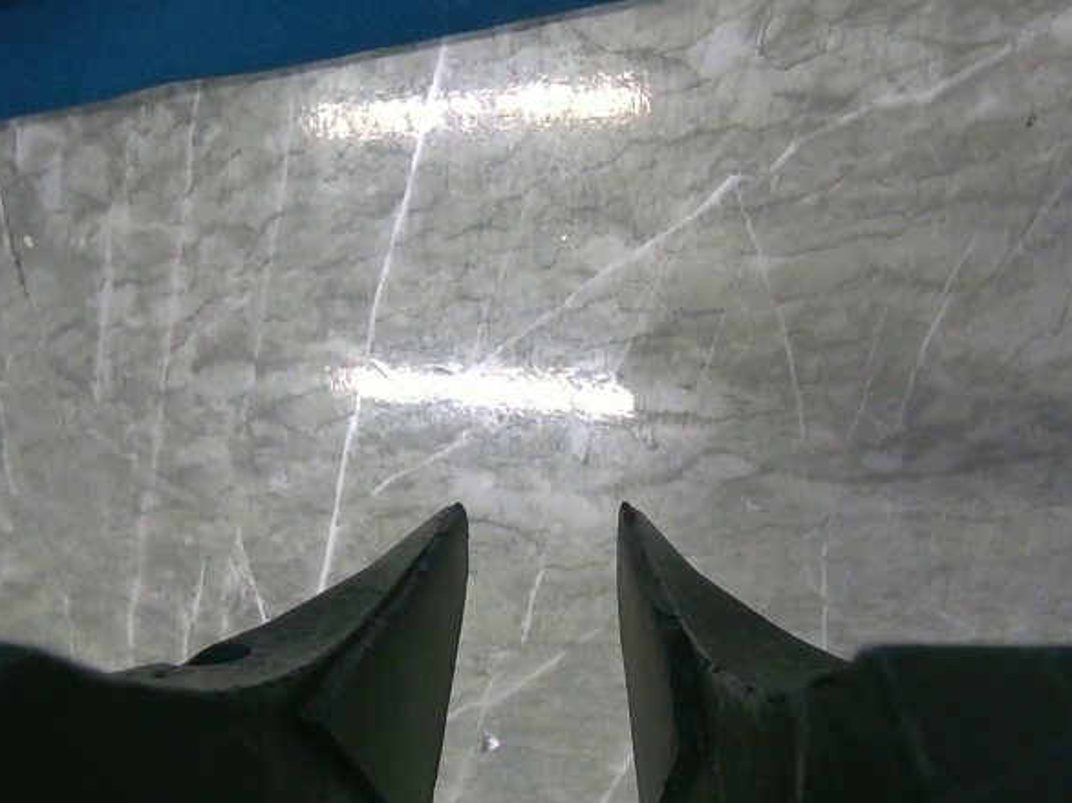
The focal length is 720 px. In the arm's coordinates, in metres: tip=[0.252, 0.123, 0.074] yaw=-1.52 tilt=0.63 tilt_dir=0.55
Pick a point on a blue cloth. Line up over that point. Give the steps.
Blue cloth: pixel (41, 55)
Going straight down, the gripper lands at: (622, 431)
Gap right in the picture ~ -0.186 m
Gap up in the picture ~ 0.106 m
Picture right, in the arm's axes = (cos(yaw), sin(yaw)) = (cos(-1.52), sin(-1.52)) = (0.051, -0.999)
Picture up, in the arm's axes = (-sin(yaw), cos(yaw)) = (0.999, 0.051)
Move = gap right * picture right + gap up * picture up = -0.186 * (0.051, -0.999) + 0.106 * (0.999, 0.051) = (0.096, 0.191) m
New position = tip + move = (0.252, 0.123) + (0.096, 0.191) = (0.348, 0.314) m
Distance to move = sqrt(0.096**2 + 0.191**2) = 0.214 m
Lined up already (within 0.02 m)? 0.214 >= 0.02, so no
